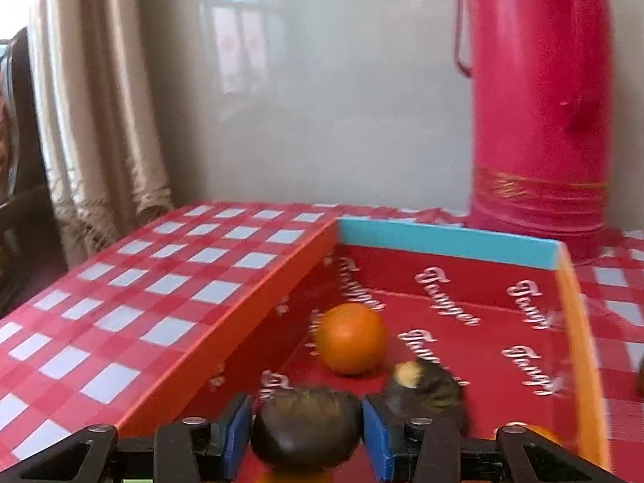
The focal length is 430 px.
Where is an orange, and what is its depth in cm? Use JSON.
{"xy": [349, 337], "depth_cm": 22.7}
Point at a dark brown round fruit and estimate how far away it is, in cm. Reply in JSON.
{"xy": [305, 429], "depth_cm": 12.5}
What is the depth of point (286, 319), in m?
0.256
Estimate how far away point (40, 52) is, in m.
0.471
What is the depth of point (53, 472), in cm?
7.6
